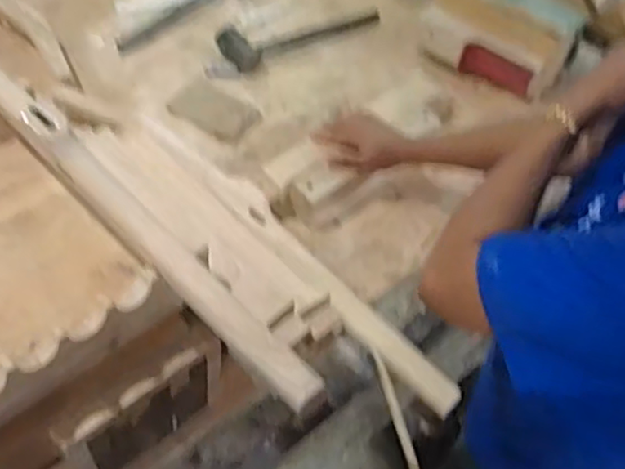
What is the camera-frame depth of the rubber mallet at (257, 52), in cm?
120.2
